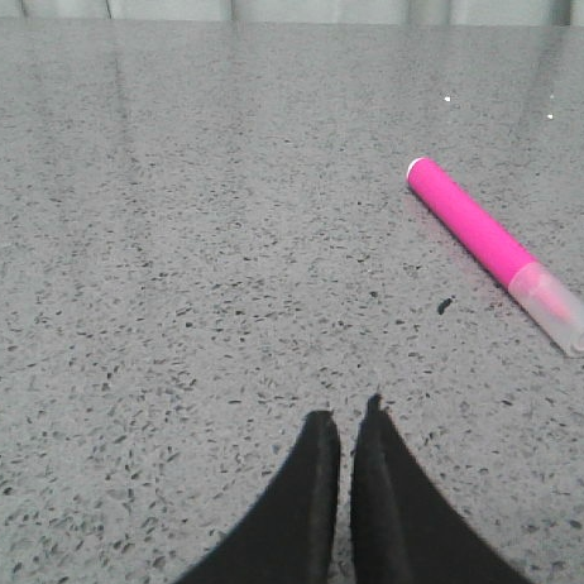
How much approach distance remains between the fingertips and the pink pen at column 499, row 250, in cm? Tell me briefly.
Still 13 centimeters.
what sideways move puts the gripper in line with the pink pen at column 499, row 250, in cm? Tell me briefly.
6 centimeters right, roughly.
